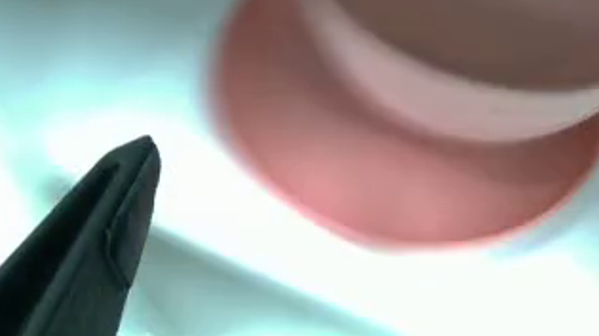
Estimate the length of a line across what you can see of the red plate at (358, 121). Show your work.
Real size ≈ 14.4 cm
Edge pixels: (219, 59), (555, 209)
Size in pixels = sqrt((555 - 219)^2 + (209 - 59)^2) = 368 px
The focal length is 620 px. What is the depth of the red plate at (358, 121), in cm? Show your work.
Distance from the camera = focal length * real size / size in pixels = 620 * 14.4 / 368 = 24.3 cm
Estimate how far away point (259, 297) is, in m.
0.23
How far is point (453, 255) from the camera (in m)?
0.23
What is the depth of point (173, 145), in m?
0.25
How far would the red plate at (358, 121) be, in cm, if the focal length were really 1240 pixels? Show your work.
Distance from the camera = focal length * real size / size in pixels = 1240 * 14.4 / 368 = 48.5 cm
